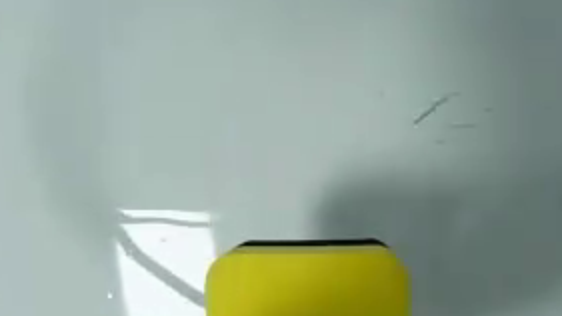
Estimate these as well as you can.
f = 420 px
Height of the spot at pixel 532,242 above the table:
0 inches
